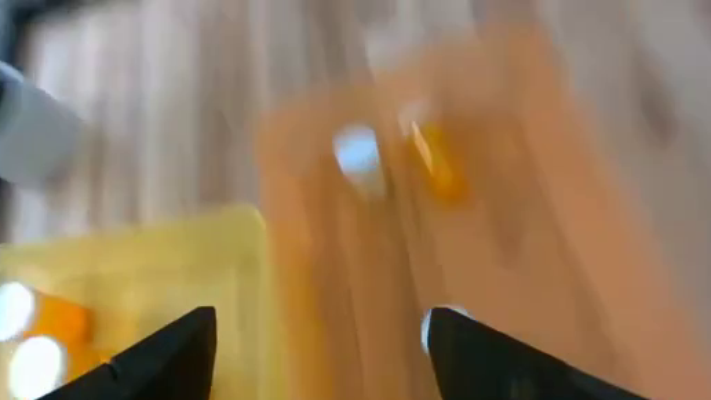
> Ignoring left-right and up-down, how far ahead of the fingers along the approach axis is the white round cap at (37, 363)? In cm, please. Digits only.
16.5
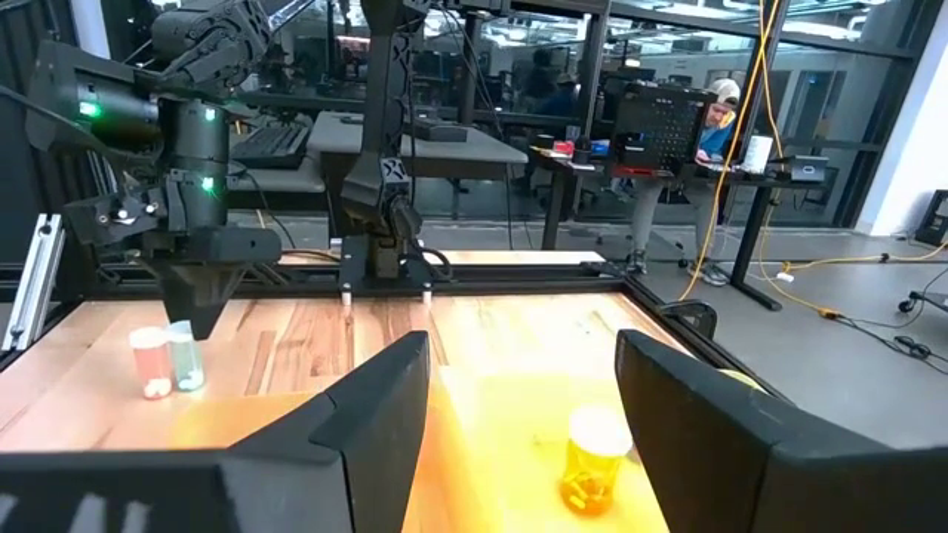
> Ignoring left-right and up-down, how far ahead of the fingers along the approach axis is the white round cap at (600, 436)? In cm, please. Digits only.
18.1
